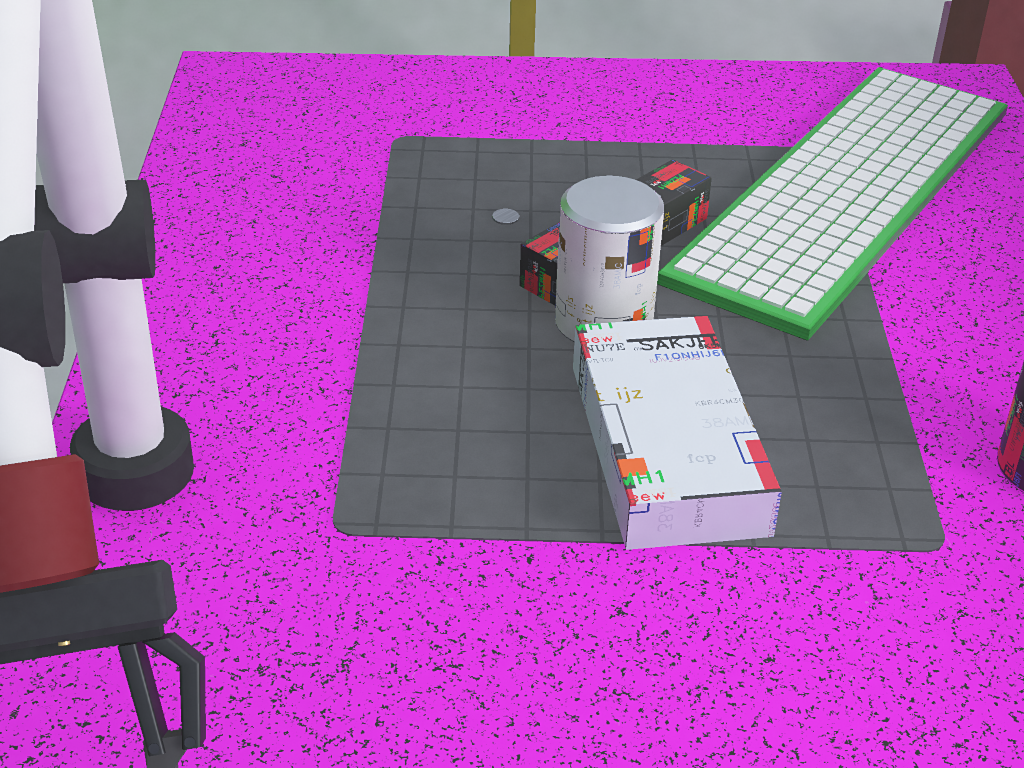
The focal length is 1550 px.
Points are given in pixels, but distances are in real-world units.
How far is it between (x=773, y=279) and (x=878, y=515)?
250mm

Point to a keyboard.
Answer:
(833,203)

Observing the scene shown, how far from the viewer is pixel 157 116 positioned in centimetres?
309.6

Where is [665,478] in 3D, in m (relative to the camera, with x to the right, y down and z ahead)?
(0.096, 0.059, 0.973)

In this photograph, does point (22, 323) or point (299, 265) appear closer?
point (22, 323)

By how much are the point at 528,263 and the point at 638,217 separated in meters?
0.130

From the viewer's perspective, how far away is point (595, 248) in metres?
1.087

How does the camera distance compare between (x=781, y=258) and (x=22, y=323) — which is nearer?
(x=22, y=323)

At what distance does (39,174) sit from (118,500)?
6.813ft

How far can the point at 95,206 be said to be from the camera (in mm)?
867

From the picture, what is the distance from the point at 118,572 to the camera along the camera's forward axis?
647mm

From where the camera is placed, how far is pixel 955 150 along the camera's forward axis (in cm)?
136.5

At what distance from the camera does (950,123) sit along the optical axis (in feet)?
4.587

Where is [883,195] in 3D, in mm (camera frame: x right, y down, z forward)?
(311, -158, 1296)

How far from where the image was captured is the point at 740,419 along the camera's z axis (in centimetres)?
102.1

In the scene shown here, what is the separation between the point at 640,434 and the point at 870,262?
325 millimetres

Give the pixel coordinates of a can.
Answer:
[607,252]

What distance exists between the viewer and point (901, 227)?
1.270m

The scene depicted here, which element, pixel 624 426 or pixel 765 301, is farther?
pixel 765 301
